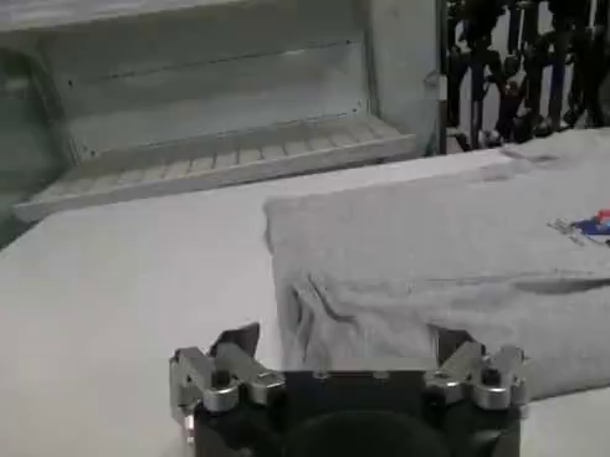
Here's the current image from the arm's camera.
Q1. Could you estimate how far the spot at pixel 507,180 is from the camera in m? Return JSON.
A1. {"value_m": 0.463}

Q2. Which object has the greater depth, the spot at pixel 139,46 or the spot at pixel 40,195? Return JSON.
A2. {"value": "spot at pixel 139,46"}

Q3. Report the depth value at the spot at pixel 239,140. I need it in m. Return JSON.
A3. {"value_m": 1.174}

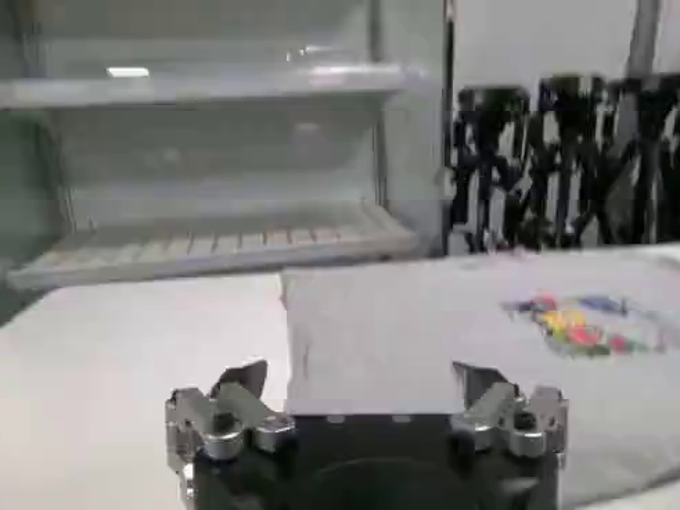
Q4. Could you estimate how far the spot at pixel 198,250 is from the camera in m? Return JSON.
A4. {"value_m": 1.054}

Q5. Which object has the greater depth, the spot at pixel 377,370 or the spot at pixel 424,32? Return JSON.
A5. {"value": "spot at pixel 424,32"}

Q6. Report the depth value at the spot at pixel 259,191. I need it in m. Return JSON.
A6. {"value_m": 1.362}

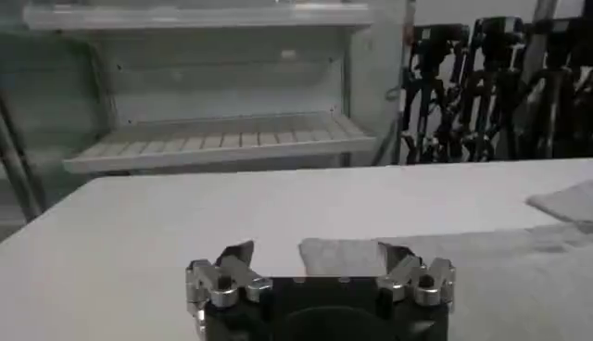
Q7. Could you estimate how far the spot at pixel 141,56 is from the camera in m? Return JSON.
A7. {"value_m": 1.102}

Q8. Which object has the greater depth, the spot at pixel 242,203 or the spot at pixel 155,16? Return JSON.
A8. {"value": "spot at pixel 155,16"}

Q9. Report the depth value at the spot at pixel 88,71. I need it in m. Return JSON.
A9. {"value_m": 1.056}

